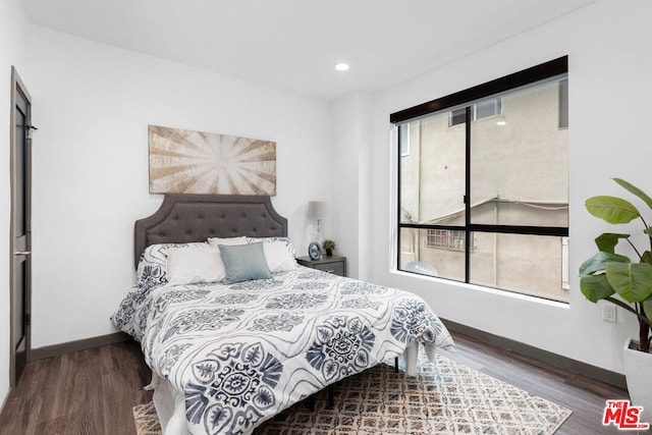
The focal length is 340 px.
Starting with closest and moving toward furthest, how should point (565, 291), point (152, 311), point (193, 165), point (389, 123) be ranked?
1. point (152, 311)
2. point (565, 291)
3. point (193, 165)
4. point (389, 123)

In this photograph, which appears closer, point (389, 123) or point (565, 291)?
point (565, 291)

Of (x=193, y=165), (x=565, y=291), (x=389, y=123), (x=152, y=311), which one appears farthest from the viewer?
(x=389, y=123)

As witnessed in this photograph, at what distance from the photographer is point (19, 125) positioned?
2.55 meters

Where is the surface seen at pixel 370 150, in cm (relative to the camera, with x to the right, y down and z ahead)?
(56, -85, 433)

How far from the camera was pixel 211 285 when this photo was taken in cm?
279

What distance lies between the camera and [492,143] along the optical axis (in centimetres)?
329

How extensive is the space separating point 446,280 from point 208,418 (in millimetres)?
2799

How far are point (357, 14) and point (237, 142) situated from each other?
181 centimetres

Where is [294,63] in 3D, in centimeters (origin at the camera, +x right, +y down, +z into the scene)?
(-31, -155, 346)

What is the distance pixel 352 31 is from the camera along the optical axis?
2840 millimetres

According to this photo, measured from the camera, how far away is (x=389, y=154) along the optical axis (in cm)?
411

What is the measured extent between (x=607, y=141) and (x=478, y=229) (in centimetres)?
124

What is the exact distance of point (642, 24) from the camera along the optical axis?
225 cm

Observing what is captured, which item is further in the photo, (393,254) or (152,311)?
(393,254)

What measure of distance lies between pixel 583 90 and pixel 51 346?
15.2 feet

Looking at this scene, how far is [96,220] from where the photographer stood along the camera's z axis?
3023 mm

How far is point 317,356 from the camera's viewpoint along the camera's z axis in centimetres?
184

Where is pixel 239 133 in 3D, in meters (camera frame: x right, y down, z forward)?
(-0.96, -0.93, 3.83)

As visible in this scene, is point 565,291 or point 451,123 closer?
point 565,291

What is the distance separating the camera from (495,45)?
3.06 metres

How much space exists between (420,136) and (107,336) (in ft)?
12.4

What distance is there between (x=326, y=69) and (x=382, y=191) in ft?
5.02
